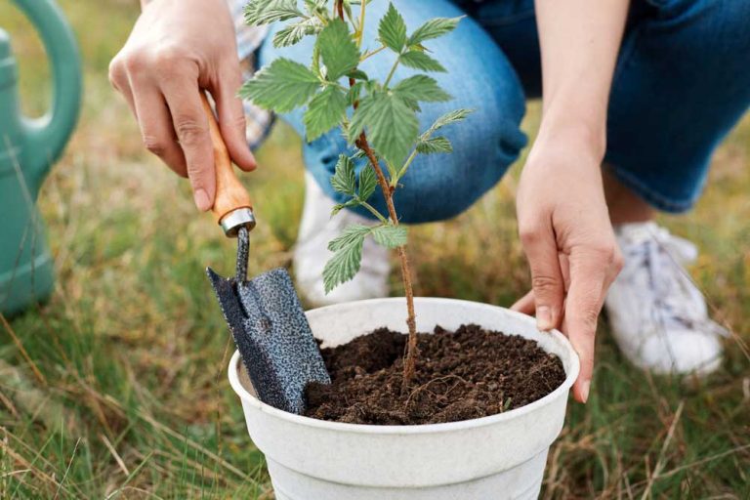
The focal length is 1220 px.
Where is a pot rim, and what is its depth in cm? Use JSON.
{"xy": [425, 426], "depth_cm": 70.3}
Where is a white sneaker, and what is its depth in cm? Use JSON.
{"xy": [660, 306], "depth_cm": 120.7}
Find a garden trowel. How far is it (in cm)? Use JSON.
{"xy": [261, 301], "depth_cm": 83.6}
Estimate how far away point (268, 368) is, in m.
0.799
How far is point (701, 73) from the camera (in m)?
1.087
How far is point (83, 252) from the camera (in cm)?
135.6
